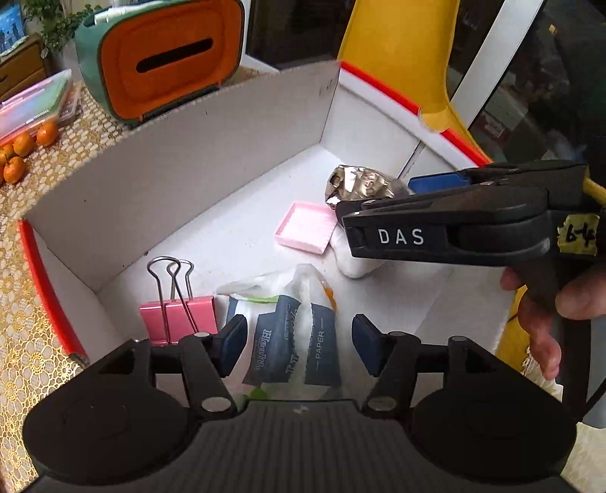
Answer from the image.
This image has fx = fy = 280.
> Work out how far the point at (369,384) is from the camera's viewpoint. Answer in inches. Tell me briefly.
From the lens, the point at (369,384) is about 7.6 inches away.
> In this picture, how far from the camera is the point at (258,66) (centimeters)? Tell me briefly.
Looking through the camera, the point at (258,66) is about 117.4 centimeters away.
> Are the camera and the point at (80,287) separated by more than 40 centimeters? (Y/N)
N.
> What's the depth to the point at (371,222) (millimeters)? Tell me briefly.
The depth of the point at (371,222) is 124 millimeters.
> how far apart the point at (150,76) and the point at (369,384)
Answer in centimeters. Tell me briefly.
The point at (369,384) lies at a distance from the point at (150,76) of about 36.8 centimeters.
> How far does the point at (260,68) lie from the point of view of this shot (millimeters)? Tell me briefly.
Seen from the camera, the point at (260,68) lies at a depth of 1168 millimeters.
